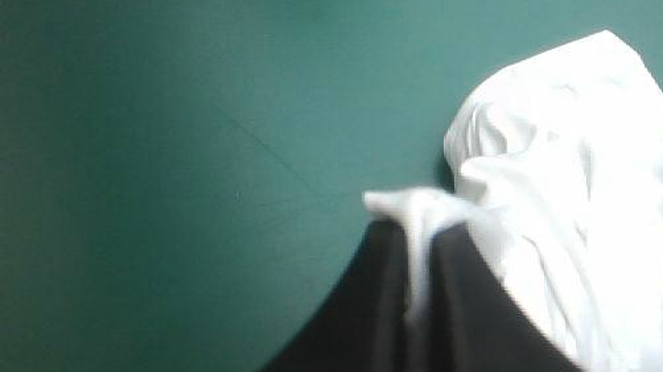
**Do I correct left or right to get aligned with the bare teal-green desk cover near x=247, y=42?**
Should be left.

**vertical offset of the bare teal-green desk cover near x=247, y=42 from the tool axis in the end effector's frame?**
It's 2.4 in down.

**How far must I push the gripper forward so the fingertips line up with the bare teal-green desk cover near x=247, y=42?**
14.3 in from the fingertips.

